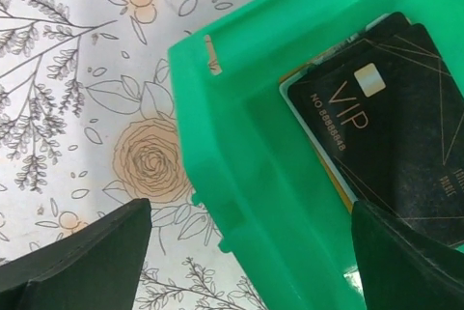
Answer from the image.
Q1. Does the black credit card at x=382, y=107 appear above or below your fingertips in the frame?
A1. above

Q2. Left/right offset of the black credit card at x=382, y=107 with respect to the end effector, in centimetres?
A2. right: 5.1

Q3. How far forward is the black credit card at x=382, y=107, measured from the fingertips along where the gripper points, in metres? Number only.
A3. 0.037

